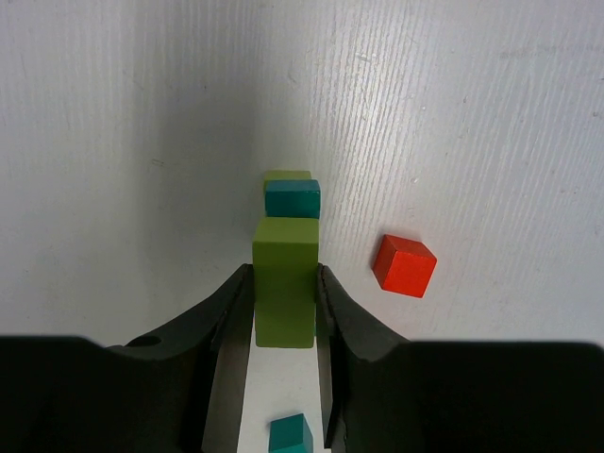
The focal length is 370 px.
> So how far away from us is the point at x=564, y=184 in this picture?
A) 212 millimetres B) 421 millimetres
A)
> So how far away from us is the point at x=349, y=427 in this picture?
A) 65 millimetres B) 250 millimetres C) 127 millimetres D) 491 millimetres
A)
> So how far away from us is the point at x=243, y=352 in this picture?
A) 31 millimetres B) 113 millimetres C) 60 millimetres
B)
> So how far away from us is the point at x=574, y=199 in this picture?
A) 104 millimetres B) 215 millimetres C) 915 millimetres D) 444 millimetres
B)
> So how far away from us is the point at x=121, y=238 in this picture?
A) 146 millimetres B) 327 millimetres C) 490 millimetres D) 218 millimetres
D)
